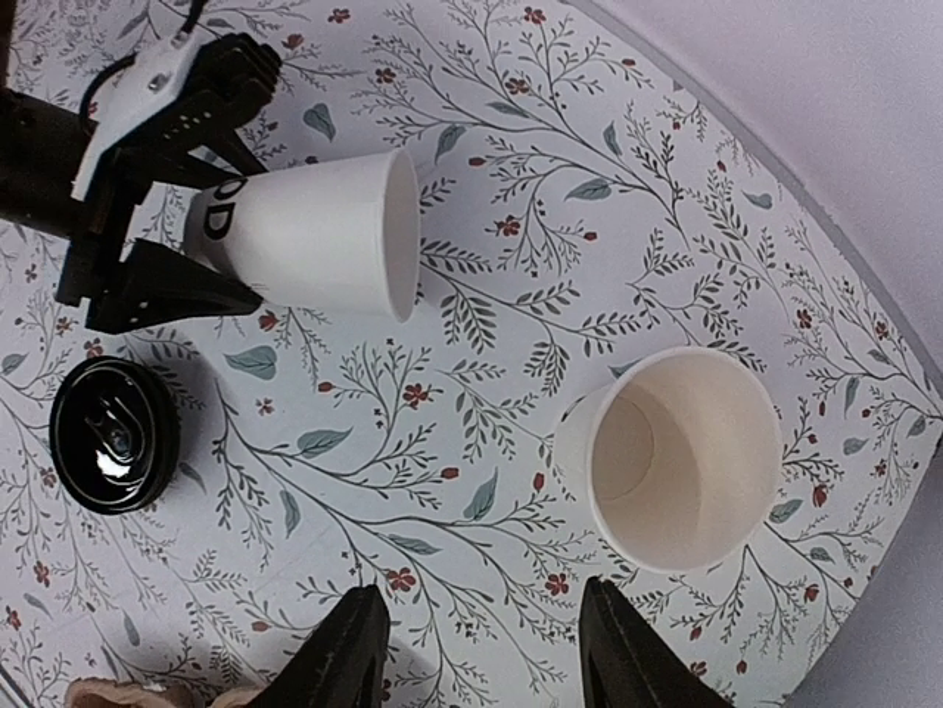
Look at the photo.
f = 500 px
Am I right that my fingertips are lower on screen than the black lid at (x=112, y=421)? Yes.
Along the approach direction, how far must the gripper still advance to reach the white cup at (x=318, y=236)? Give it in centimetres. 14.6 cm.
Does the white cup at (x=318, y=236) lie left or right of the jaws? Left.
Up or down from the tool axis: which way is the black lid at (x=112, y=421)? Down.
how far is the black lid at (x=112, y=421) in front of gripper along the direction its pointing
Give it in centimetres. 13.8 cm.
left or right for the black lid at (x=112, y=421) Left.
